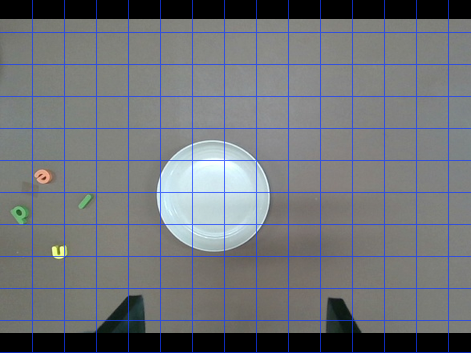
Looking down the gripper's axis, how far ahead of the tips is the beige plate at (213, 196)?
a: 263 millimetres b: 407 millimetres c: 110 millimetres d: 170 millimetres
b: 407 millimetres
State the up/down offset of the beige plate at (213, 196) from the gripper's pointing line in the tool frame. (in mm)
4 millimetres up
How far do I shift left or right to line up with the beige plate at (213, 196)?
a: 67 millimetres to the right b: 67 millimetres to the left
b: 67 millimetres to the left
